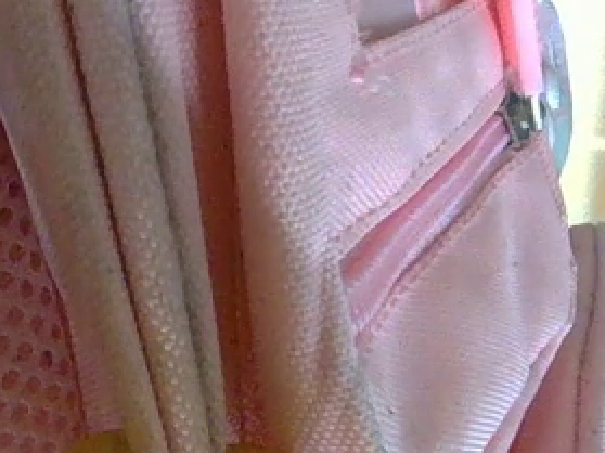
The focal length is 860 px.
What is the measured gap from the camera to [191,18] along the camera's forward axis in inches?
3.40

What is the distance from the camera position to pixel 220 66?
0.092m

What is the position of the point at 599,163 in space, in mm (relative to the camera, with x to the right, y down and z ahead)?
(227, -50, 714)

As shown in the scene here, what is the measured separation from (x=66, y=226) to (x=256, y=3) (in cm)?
3.2

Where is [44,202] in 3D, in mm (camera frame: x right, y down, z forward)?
(-24, -2, 78)

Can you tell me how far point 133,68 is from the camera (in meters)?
0.076

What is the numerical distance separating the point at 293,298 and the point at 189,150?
0.073ft

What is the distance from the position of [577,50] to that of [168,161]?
1.737 feet

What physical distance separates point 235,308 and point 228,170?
16 mm

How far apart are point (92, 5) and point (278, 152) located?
29 millimetres

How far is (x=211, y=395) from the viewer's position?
8.6 centimetres

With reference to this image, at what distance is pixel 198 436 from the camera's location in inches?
3.25

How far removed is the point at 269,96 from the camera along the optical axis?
0.093 metres

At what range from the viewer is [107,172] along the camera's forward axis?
0.077m

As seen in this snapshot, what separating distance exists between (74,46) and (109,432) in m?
0.041

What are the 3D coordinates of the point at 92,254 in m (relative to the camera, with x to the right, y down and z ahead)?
(-0.019, 0.003, 0.077)

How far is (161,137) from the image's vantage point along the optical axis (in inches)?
3.16

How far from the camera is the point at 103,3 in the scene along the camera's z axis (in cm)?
7.4
